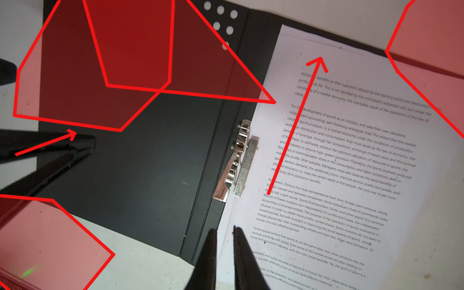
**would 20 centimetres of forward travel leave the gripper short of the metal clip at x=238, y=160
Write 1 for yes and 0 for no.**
0

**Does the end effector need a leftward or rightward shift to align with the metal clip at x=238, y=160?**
Right

